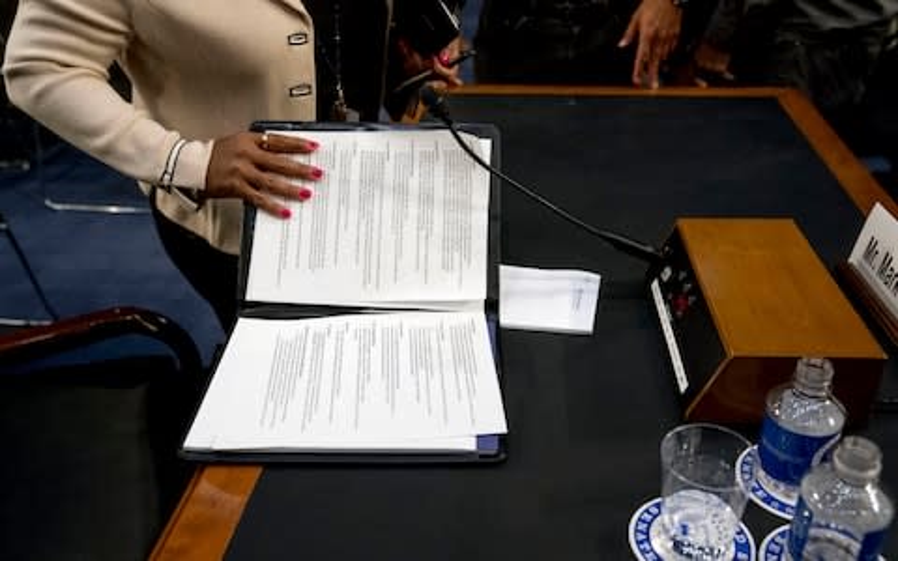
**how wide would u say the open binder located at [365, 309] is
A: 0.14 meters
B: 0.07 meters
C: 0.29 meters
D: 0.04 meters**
C: 0.29 meters

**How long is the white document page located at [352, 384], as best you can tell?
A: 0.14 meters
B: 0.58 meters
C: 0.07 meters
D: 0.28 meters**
D: 0.28 meters

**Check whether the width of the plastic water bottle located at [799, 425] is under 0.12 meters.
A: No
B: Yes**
B: Yes

